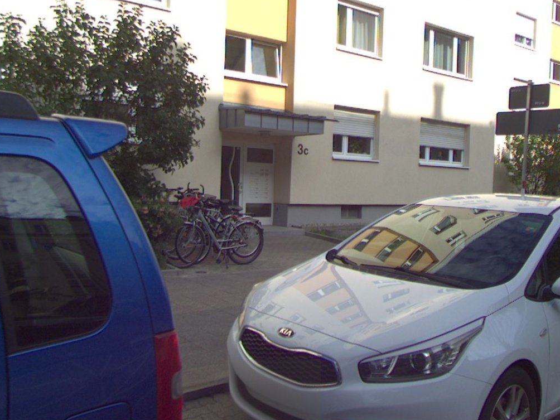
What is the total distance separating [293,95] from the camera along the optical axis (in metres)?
13.6

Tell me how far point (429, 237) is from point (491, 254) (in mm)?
653

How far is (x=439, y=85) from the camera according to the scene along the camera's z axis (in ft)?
55.3

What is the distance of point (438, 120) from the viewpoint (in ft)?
56.6

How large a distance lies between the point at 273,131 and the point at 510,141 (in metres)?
12.9

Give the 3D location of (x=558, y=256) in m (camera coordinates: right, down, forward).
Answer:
(1.67, 0.27, 3.35)

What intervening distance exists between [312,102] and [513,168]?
39.8 feet

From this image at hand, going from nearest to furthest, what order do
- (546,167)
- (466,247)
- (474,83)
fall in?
(466,247), (474,83), (546,167)

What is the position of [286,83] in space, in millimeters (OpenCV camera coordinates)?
(174, -3022, 13749)

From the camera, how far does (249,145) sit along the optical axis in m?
13.7

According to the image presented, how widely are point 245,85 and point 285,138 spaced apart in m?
1.66

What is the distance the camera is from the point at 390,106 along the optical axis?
15.6 m

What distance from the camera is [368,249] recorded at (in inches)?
171

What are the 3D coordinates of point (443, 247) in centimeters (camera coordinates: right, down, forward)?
(144, 31, 485)

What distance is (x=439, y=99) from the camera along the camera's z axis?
16.9 metres

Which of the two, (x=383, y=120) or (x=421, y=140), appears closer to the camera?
(x=383, y=120)

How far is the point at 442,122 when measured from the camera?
17.3m

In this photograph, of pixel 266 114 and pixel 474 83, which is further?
pixel 474 83

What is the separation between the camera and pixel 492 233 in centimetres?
558

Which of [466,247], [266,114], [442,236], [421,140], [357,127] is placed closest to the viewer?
[466,247]

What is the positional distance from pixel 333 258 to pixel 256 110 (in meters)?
8.04

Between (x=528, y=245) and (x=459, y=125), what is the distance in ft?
50.0
